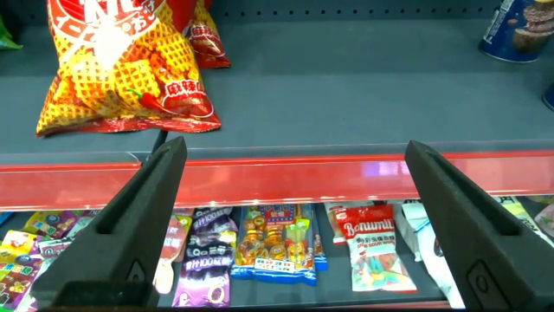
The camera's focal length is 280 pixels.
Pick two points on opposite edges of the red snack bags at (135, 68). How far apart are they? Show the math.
Actual size ≈ 16.9 cm
Opposite edges: (58, 68), (217, 68)
Apparent size = 217 − 58 = 159 px
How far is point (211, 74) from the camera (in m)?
0.343
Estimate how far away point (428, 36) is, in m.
0.412
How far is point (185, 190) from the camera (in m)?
0.239
